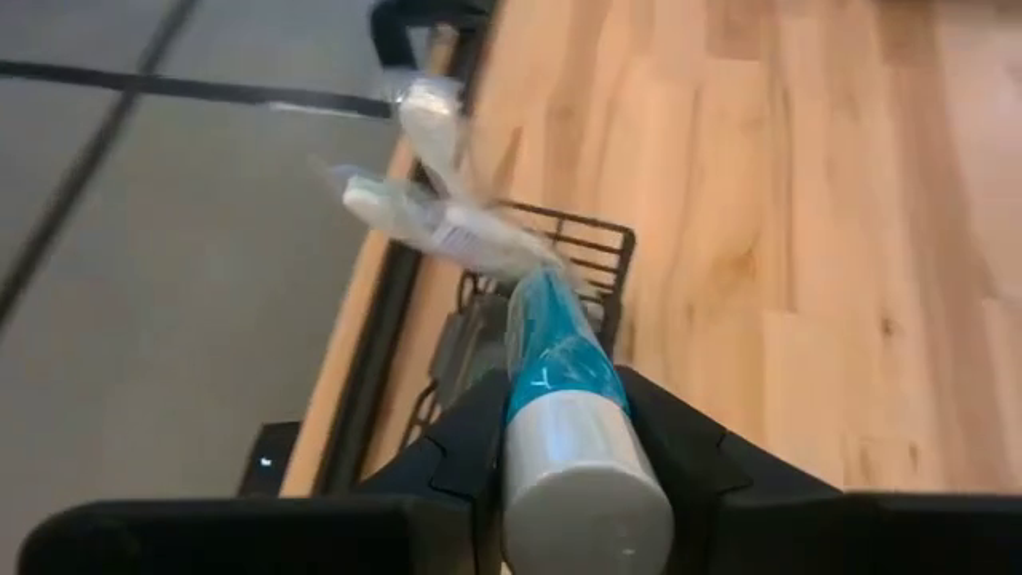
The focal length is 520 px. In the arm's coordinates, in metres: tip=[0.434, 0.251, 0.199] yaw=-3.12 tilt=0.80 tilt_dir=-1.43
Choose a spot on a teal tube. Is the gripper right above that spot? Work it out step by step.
Teal tube: pixel (559, 360)
Spot straight below the gripper: (562, 382)
Error right in the picture ≈ 0.001 m
Error up in the picture ≈ -0.002 m
Picture right, in the arm's axes = (cos(yaw), sin(yaw)) = (cos(-3.12), sin(-3.12)) = (-1.000, -0.022)
Picture up, in the arm's axes = (-sin(yaw), cos(yaw)) = (0.022, -1.000)
Move = error right × picture right + error up × picture up = 0.001 × (-1.000, -0.022) + (-0.002) × (0.022, -1.000) = (-0.001, 0.002) m
New position = tip + move = (0.434, 0.251) + (-0.001, 0.002) = (0.433, 0.253) m
Distance to move = √((-0.001)² + 0.002²) = 0.002 m
Lined up (within 0.02 m)? 0.002 < 0.02, so yes
